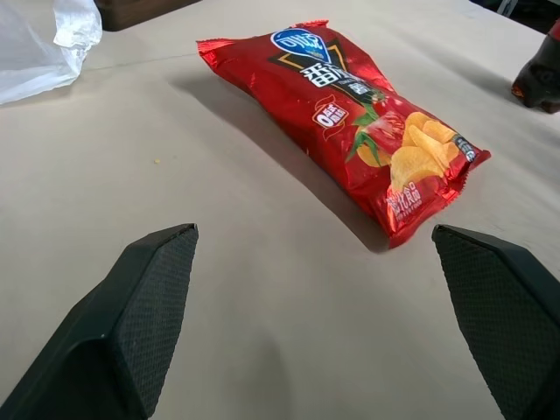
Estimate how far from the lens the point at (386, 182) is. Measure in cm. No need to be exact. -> Around 19 cm.
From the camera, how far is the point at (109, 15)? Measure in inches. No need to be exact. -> Its depth is about 12 in.
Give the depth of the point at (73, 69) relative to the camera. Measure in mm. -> 236 mm.
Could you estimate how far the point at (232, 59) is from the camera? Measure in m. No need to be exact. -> It's roughly 0.24 m from the lens.
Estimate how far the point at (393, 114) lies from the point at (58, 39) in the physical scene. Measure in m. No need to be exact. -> It comes to 0.22 m.
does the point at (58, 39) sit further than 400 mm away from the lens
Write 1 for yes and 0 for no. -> 0
